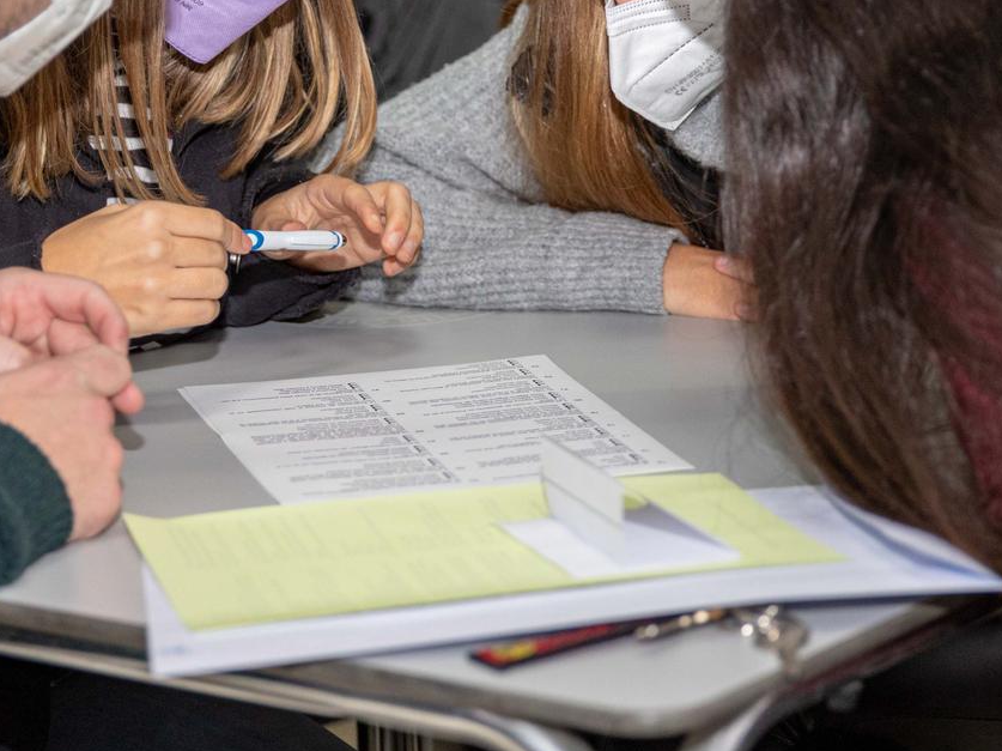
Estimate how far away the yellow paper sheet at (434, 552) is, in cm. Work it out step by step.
Opposite edges: (152, 574), (774, 516)
True span ≈ 30.6 cm
Span in pixels = √((774 − 152)² + (574 − 516)²) = 625 px
Focal length ≈ 2120 px
Depth = focal length × true span / span in pixels = 2120 × 30.6 / 625 = 103.8 cm
